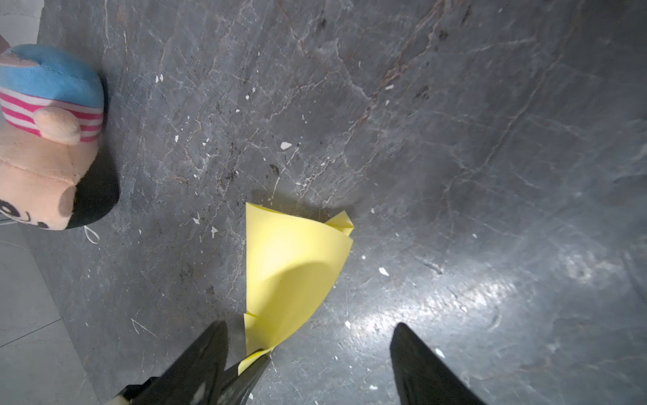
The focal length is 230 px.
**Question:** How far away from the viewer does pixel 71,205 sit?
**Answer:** About 22.9 cm

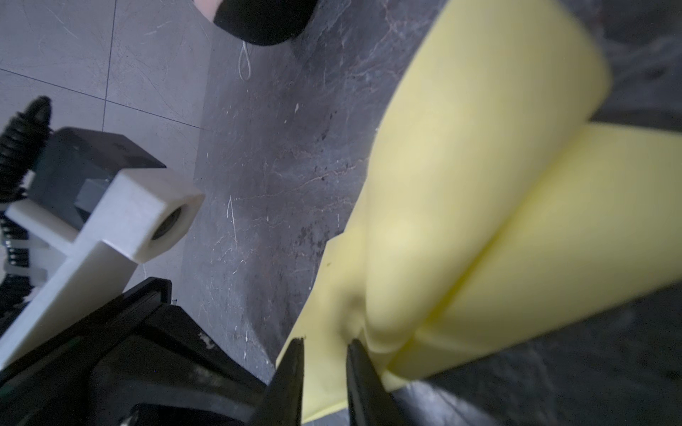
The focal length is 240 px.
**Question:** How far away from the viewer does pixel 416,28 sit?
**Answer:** About 9.0 cm

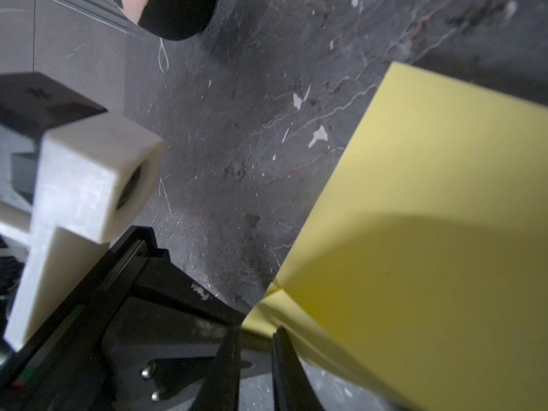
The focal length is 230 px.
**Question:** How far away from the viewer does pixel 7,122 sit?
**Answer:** About 4.9 cm

